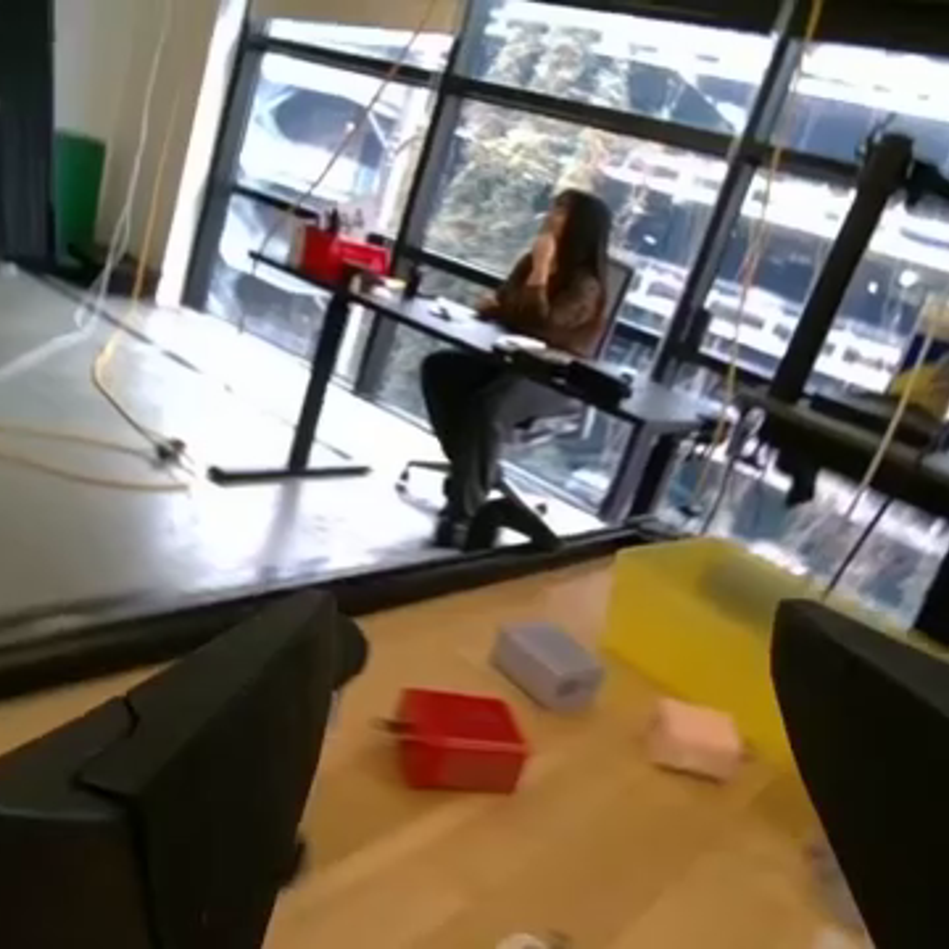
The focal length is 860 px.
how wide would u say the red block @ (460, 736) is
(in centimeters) 6.1 centimeters
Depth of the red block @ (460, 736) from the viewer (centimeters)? 40.2 centimeters
